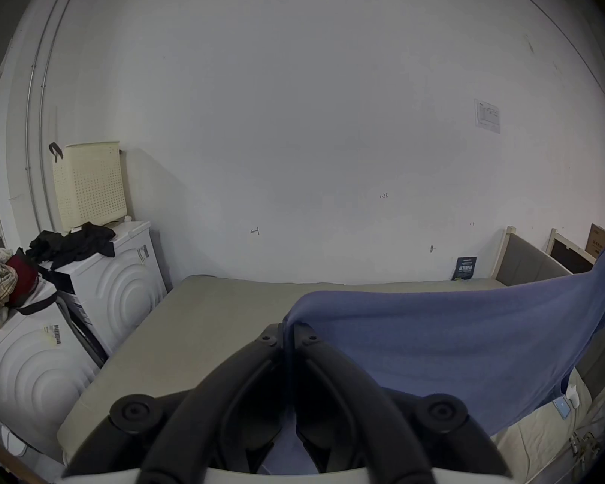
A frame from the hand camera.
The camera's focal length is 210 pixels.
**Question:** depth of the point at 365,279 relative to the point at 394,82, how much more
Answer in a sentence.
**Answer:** In this image, the point at 365,279 is behind the point at 394,82 by roughly 39.7 cm.

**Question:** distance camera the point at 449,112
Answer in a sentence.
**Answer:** The point at 449,112 sits 78.1 cm from the camera.

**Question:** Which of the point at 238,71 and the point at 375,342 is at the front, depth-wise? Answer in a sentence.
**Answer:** Between the point at 238,71 and the point at 375,342, the one closer to the camera is the point at 375,342.

